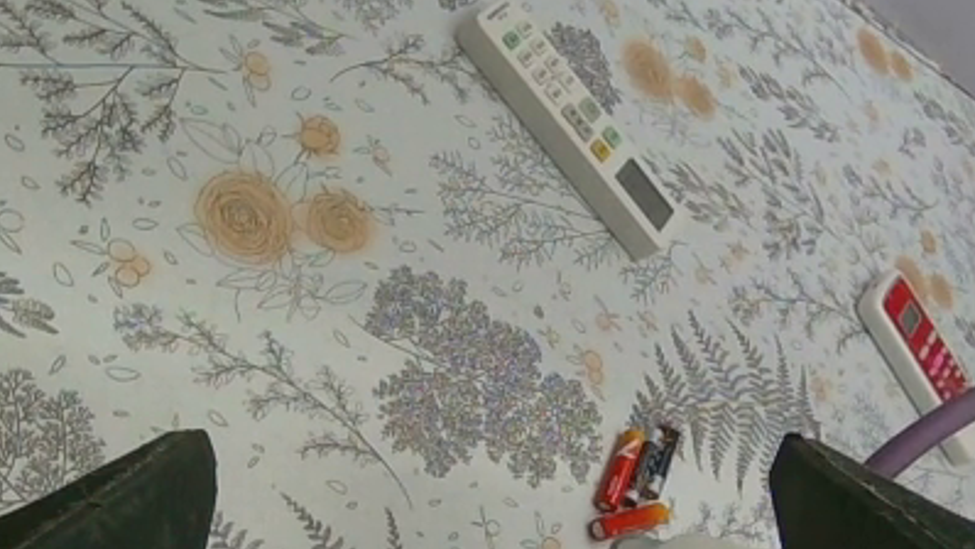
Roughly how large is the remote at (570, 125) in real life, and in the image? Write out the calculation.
Actual size ≈ 14.9 cm
Opposite edges: (479, 10), (666, 246)
Size in pixels = √((666 − 479)² + (246 − 10)²) = 301 px
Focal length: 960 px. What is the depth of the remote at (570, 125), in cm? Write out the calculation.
Depth = focal length × actual size / size in pixels = 960 × 14.9 / 301 = 47.5 cm
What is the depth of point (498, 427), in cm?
41.6
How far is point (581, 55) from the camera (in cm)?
53.0
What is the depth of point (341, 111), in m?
0.42
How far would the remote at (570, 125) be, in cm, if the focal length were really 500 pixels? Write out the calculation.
Depth = focal length × actual size / size in pixels = 500 × 14.9 / 301 = 24.8 cm
